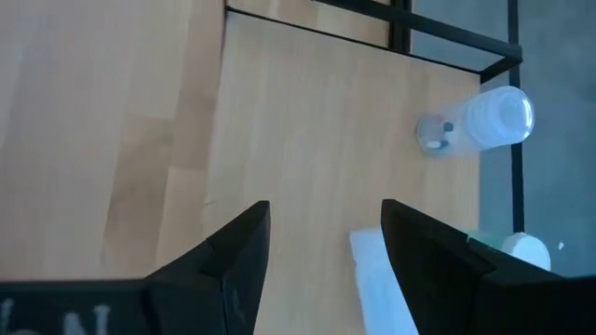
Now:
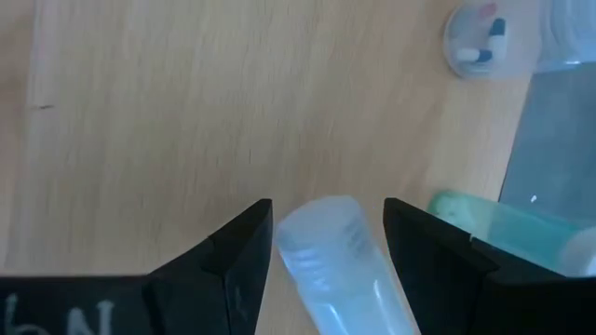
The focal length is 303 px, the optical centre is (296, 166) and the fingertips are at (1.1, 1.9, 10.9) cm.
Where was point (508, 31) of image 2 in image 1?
[455, 128]
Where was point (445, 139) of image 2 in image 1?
[431, 194]
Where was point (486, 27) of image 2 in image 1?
[441, 127]
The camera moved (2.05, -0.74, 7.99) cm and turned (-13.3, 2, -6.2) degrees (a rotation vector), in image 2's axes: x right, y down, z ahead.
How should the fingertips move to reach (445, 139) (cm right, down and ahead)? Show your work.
Match in image 1: (431, 194)
Lens distortion: small
Without the rotation = (431, 194) rotated by (13.3, -2, 6.2) degrees = (419, 137)
Shift in x = 419 − 445 = -26 px
Pixels from centre = 419 − 296 = 123 px
Depth = (focal length × move right − pixels from centre × move ahead) / shift = (303 × 2.05 − 123 × 7.99) / (-26) = (621.15 − 982.77) / (-26) = -361.62 / (-26) = 13.9 cm
Right of the camera = (x − centre x) × depth / focal length = (445 − 296) × 13.9 / 303 = 6.8 cm
Down from the camera = (y − centre y) × depth / focal length = (139 − 166) × 13.9 / 303 = -1.2 cm
Offset = (right, down, depth) − fingertips = (6.8, -1.2, 13.9) − (1.1, 1.9, 10.9) = (5.7, -3.1, 3.0) cm
Between the fingers? no
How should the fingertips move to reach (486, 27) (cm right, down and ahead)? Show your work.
Match in image 1: (441, 127)
Lens distortion: small
Without the rotation = (441, 127) rotated by (13.3, -2, 6.2) degrees = (443, 70)
Shift in x = 443 − 486 = -43 px
Pixels from centre = 443 − 296 = 147 px
Depth = (focal length × move right − pixels from centre × move ahead) / shift = (303 × 2.05 − 147 × 7.99) / (-43) = (621.15 − 1174.53) / (-43) = -553.38 / (-43) = 12.9 cm
Right of the camera = (x − centre x) × depth / focal length = (486 − 296) × 12.9 / 303 = 8.1 cm
Down from the camera = (y − centre y) × depth / focal length = (27 − 166) × 12.9 / 303 = -5.9 cm
Offset = (right, down, depth) − fingertips = (8.1, -5.9, 12.9) − (1.1, 1.9, 10.9) = (7.0, -7.8, 2.0) cm
Between the fingers? no
